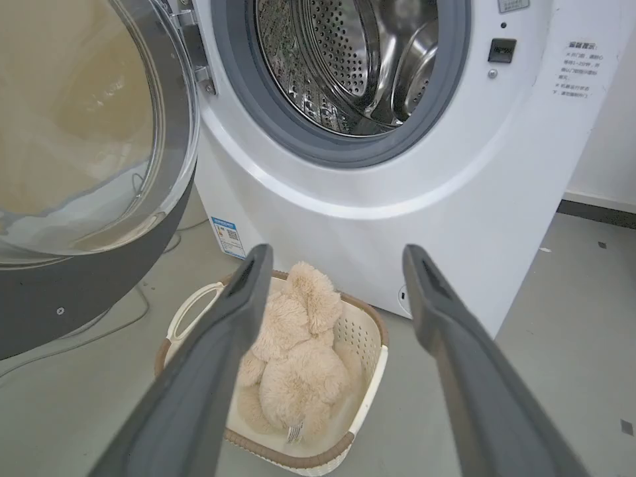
- How far off is the spot at pixel (508,71) from whoever took this picture, in centimetres?
- approx. 31 centimeters
- How far off is the spot at pixel (605,36) from whoever took this picture, in centimetres?
- approx. 25 centimeters
- How far off is the spot at pixel (497,215) from whoever took this picture, in centimetres?
- approx. 39 centimeters
- How far off is the spot at pixel (415,401) from whoever took this picture, in centimetres?
- approx. 52 centimeters
